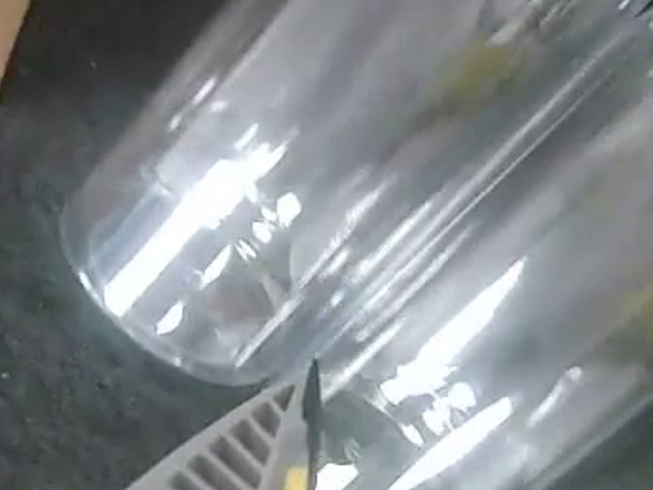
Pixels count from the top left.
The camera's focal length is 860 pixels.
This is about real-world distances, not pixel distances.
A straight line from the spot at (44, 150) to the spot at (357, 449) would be 8.6 cm long.
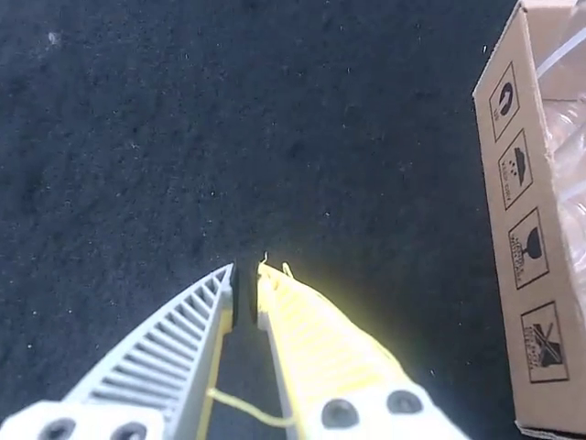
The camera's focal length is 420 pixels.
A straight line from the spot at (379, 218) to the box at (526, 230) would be 5.5 cm long.
